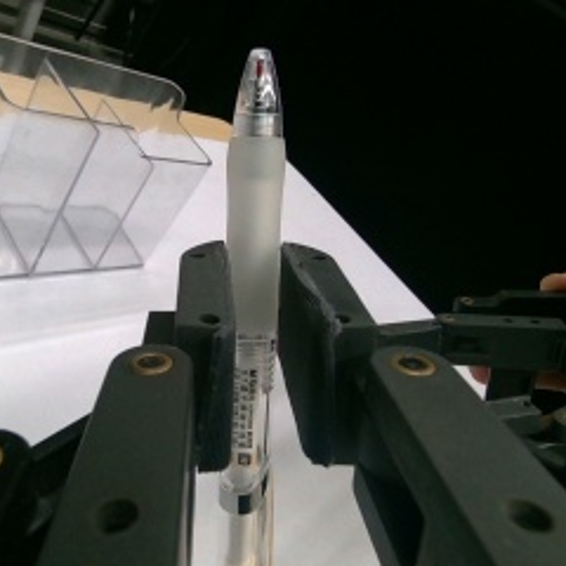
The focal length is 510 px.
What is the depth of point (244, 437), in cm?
10.3
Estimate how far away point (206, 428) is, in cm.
8.0
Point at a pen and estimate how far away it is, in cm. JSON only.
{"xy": [255, 199], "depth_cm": 9.8}
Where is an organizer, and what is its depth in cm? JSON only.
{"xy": [50, 178], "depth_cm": 23.2}
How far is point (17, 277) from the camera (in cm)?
27.4
